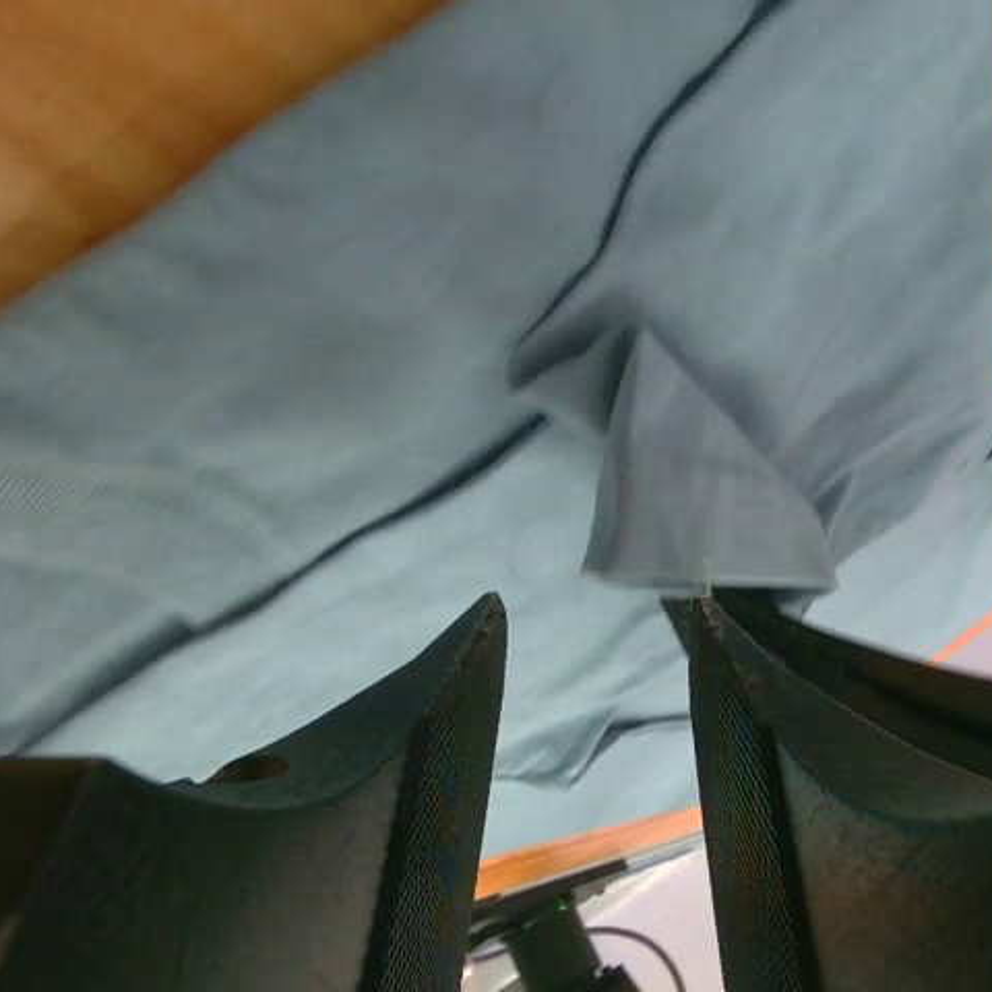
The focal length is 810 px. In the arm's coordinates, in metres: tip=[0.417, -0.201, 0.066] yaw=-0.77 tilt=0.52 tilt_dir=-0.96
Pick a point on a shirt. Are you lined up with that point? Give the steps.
Shirt: pixel (339, 352)
Going straight down, the gripper lands at: (491, 445)
Gap right in the picture ≈ -0.024 m
Gap up in the picture ≈ 0.039 m
Picture right, in the arm's axes = (cos(yaw), sin(yaw)) = (cos(-0.77), sin(-0.77)) = (0.718, -0.696)
Picture up, in the arm's axes = (-sin(yaw), cos(yaw)) = (0.696, 0.718)
Move = gap right * picture right + gap up * picture up = -0.024 * (0.718, -0.696) + 0.039 * (0.696, 0.718) = (0.010, 0.045) m
Target = tip + move = (0.417, -0.201) + (0.010, 0.045) = (0.427, -0.156) m
Length of the move = sqrt(0.010^2 + 0.045^2) = 0.046 m
Lined up (within 0.02 m)? 0.046 >= 0.02, so no
